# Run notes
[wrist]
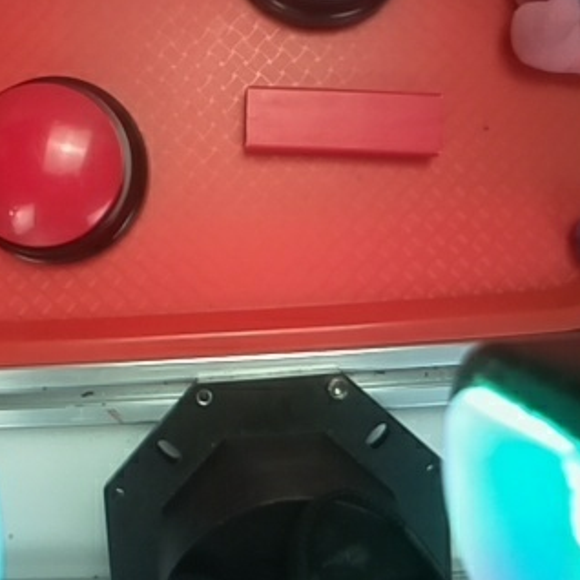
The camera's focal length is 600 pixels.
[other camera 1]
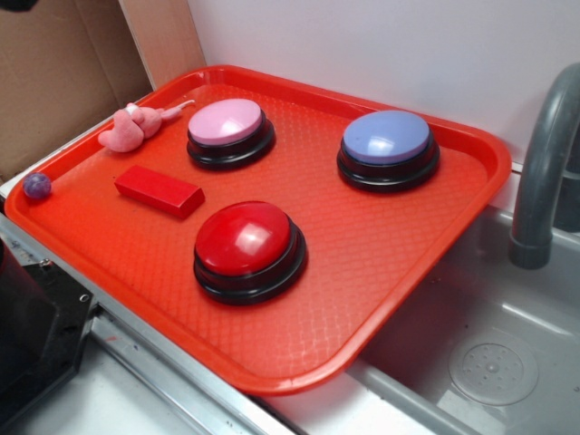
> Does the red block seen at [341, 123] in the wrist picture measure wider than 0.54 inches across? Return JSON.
{"value": true}
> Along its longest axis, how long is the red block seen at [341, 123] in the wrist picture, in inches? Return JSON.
{"value_in": 3.6}
